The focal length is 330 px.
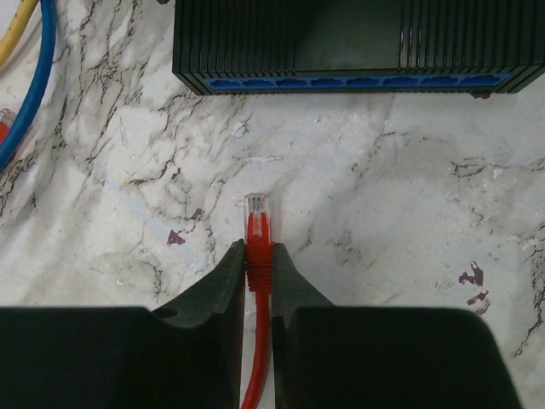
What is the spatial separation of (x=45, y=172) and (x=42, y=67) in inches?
2.10

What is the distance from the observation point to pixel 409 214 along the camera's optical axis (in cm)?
14.5

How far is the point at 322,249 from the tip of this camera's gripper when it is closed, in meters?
0.028

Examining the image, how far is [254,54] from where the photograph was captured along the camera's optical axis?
131 mm

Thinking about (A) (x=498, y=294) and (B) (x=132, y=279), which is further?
(B) (x=132, y=279)

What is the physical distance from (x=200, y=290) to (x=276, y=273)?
2.5 centimetres

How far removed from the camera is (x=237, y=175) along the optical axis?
159 mm

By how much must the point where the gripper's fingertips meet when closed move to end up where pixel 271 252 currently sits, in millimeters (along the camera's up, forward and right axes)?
(0, -4, 5)

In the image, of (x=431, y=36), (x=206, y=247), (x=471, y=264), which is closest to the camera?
(x=431, y=36)

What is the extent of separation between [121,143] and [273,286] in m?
0.122

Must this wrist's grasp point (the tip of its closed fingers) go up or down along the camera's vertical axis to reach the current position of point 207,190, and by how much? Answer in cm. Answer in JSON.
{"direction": "up", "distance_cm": 2.8}

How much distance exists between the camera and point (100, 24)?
0.172 m

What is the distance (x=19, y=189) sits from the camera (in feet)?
0.599

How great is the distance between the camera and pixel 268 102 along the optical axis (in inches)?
6.15

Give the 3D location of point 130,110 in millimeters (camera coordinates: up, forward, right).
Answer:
(50, 169, -74)

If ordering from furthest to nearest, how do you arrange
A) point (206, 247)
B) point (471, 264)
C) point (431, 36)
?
point (206, 247)
point (471, 264)
point (431, 36)

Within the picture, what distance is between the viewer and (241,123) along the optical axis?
6.25 inches

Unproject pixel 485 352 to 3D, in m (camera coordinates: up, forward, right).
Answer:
(-0.013, 0.031, 0.020)

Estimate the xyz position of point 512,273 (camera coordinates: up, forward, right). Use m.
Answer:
(-0.027, 0.138, 0.099)

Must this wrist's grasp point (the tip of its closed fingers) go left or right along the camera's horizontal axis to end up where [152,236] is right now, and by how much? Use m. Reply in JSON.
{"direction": "left", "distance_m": 0.055}

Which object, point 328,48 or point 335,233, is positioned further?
point 335,233

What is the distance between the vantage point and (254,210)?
148 mm

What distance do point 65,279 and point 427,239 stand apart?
18.3 centimetres

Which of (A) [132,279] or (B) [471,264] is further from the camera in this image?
(A) [132,279]

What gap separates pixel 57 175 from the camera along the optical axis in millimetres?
178

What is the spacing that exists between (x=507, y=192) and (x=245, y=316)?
0.416ft

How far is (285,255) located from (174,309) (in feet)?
0.189
